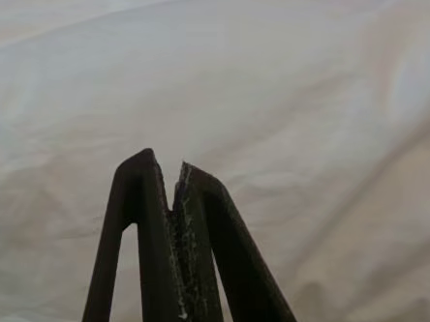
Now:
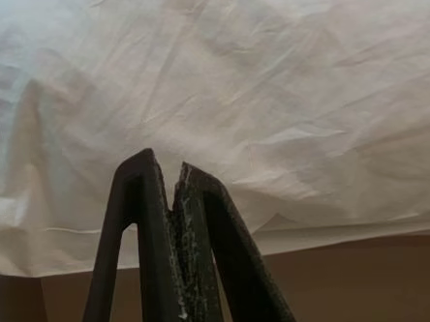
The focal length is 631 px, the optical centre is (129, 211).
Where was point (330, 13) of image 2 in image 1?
[50, 167]
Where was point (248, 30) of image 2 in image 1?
out of view
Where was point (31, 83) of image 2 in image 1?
out of view
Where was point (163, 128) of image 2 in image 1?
out of view
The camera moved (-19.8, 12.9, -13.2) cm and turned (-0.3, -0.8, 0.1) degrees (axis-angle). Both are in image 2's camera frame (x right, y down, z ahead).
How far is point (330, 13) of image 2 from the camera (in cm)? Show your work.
Same point in image 1: (50, 167)
Lens distortion: small
Without the rotation = (50, 167) rotated by (0.3, 0.8, -0.1) degrees = (59, 164)
Disparity in x = 59 − 330 = -271 px
Pixels from centre = 59 − 129 = -70 px
Depth = (focal length × move right − pixels from centre × move ahead) / disparity = (631 × (-19.8) − (-70) × (-13.2)) / (-271) = (-12493.8 − 924) / (-271) = -13417.8 / (-271) = 49.5 cm
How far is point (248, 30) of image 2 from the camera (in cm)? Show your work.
Same point in image 1: out of view, so can't triangulate
Estimated depth ≈ 49.6 cm
